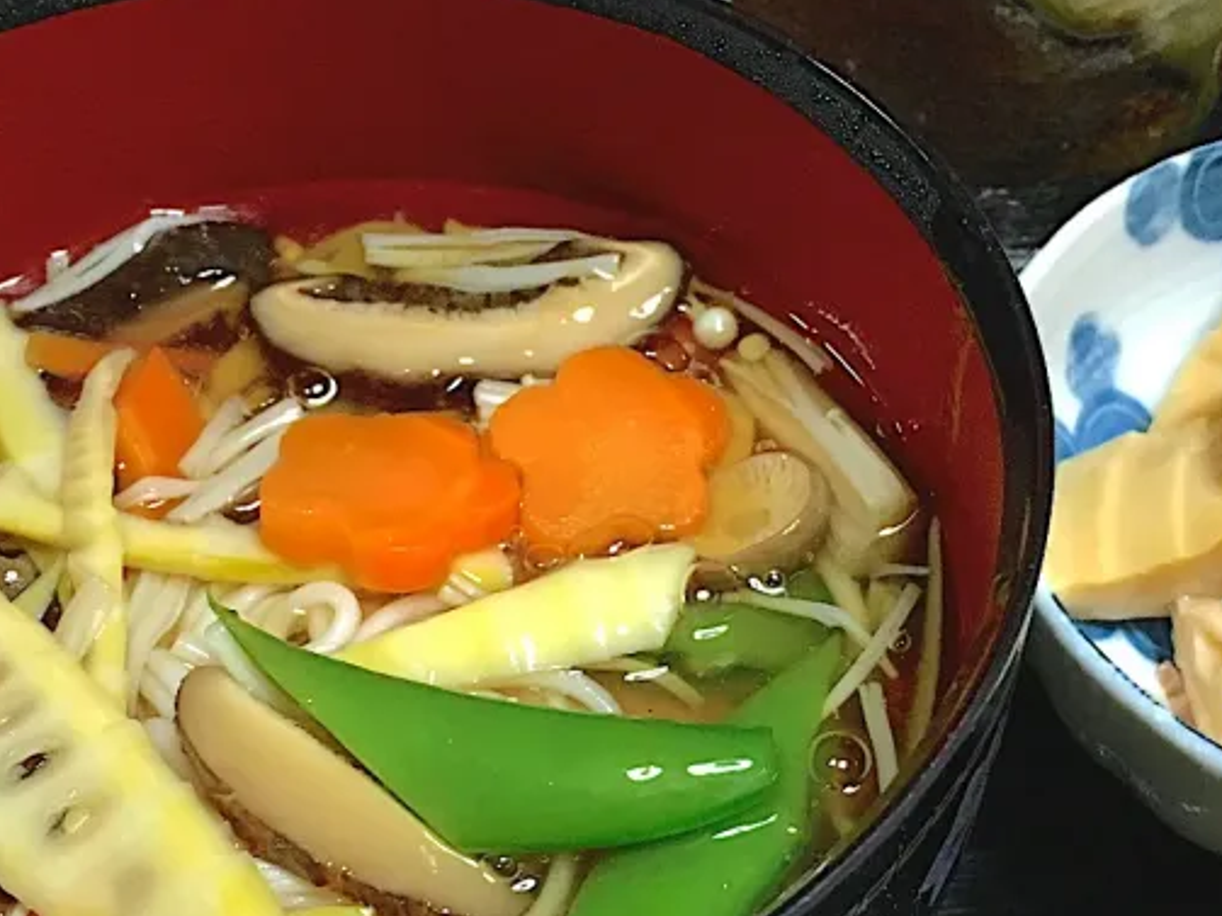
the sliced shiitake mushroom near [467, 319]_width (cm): 1.1
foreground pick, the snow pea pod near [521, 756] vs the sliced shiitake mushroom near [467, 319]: snow pea pod
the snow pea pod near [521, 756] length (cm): 4.8
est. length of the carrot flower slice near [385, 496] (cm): 2.5
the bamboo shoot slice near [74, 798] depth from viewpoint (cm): 22.7
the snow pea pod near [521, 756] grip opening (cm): 1.3
